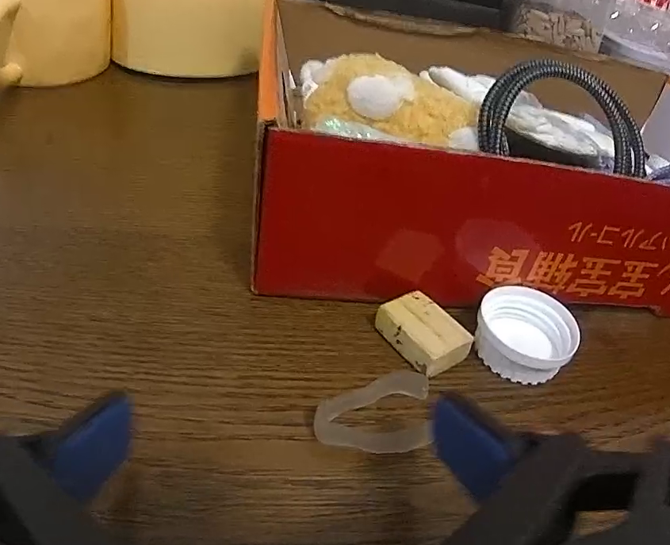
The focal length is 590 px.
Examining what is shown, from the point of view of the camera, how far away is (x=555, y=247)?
0.221m

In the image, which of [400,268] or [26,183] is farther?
[26,183]

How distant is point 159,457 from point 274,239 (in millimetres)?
86

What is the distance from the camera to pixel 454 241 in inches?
8.47

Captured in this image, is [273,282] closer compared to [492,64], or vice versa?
[273,282]

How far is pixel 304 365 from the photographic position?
204 millimetres

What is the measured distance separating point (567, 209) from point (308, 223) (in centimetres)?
9.7

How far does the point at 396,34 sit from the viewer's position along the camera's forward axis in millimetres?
384

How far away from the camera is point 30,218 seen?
248 mm

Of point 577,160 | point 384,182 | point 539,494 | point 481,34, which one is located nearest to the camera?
point 539,494

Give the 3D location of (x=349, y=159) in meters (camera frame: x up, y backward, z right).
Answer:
(0.037, -0.191, 0.005)

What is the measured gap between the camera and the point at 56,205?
0.849 feet

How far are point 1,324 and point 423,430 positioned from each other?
0.505 ft

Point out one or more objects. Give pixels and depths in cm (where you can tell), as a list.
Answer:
- coiled cable (564, 105)
- box (525, 239): 21.7 cm
- plush toy (389, 105): 25.0 cm
- yellow mug (49, 25): 34.9 cm
- larger white cap (527, 335): 21.2 cm
- pale cork block (423, 329): 20.9 cm

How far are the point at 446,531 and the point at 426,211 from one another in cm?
10.7

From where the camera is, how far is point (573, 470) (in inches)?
3.38

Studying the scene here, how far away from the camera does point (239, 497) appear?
0.519ft

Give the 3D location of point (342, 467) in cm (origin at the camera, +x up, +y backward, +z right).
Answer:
(-5.9, -17.2, 0.3)
